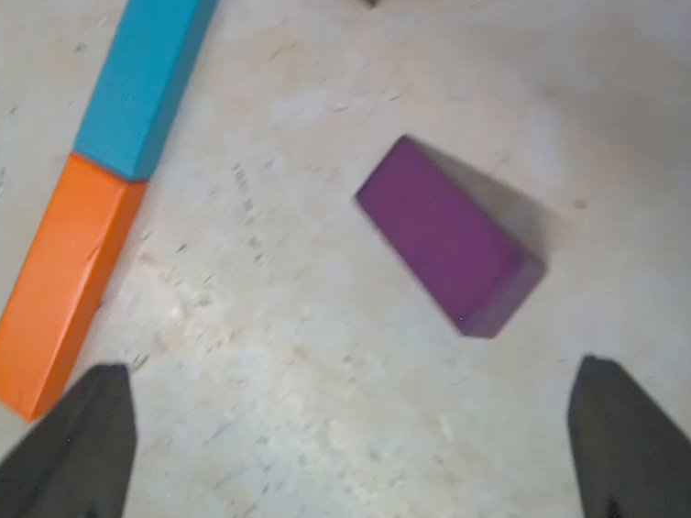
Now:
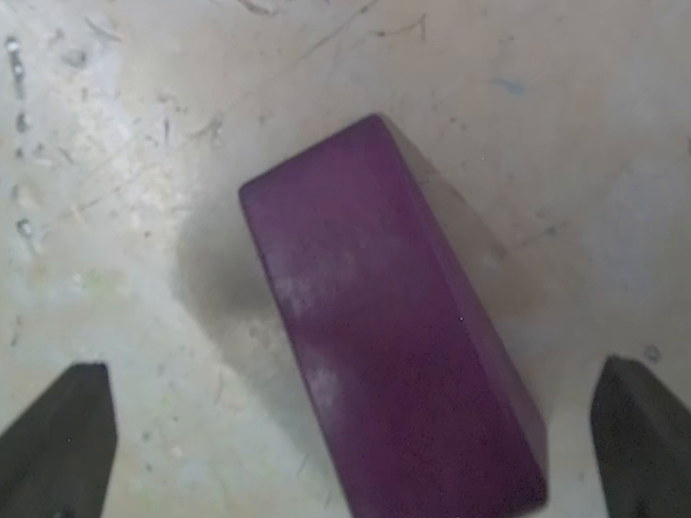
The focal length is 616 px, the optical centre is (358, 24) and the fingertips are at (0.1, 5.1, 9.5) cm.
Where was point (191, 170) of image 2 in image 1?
[330, 198]
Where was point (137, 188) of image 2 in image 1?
[307, 218]
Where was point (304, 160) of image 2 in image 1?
[374, 161]
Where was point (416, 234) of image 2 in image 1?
[442, 186]
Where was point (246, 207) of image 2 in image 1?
[355, 192]
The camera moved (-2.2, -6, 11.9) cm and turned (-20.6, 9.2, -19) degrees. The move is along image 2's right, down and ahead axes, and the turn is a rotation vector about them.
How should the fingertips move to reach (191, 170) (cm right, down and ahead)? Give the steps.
In image 1: (330, 198)
Lens distortion: small
With the camera's turn undone = (330, 198) rotated by (20.6, -9.2, 19) degrees = (214, -58)
Parallax in y = -58 - 170 = -228 px
Pixels from centre = -58 - 24 = -82 px
Depth = (focal length * move down - pixels from centre * move ahead) / parallax = (616 * (-6) - (-82) * 11.9) / (-228) = (-3696 - (-975.8)) / (-228) = -2720.2 / (-228) = 11.9 cm
Right of the camera ~ -3.2 cm
Down from the camera ~ 2.6 cm
Offset = (right, down, depth) - fingertips = (-3.2, 2.6, 11.9) - (0.1, 5.1, 9.5) = (-3.3, -2.5, 2.4) cm
Between the fingers? no
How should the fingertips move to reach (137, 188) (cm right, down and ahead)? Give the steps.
In image 1: (307, 218)
Lens distortion: small
With the camera's turn undone = (307, 218) rotated by (20.6, -9.2, 19) degrees = (186, -47)
Parallax in y = -47 - 188 = -235 px
Pixels from centre = -47 - 24 = -71 px
Depth = (focal length * move down - pixels from centre * move ahead) / parallax = (616 * (-6) - (-71) * 11.9) / (-235) = (-3696 - (-844.9)) / (-235) = -2851.1 / (-235) = 12.1 cm
Right of the camera ~ -4.4 cm
Down from the camera ~ 3.0 cm
Offset = (right, down, depth) - fingertips = (-4.4, 3.0, 12.1) - (0.1, 5.1, 9.5) = (-4.5, -2.1, 2.6) cm
Between the fingers? no
